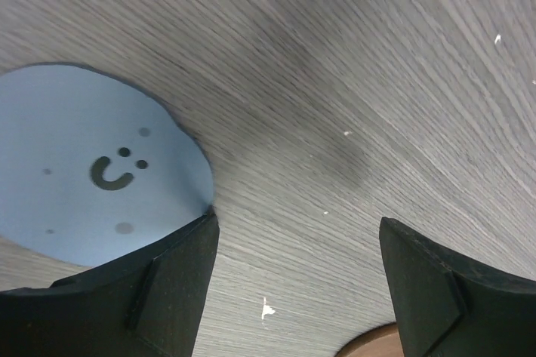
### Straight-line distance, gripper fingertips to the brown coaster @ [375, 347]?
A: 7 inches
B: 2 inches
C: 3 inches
A

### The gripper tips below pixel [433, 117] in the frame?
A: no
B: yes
B

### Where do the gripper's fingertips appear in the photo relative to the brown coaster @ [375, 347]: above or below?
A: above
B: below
A

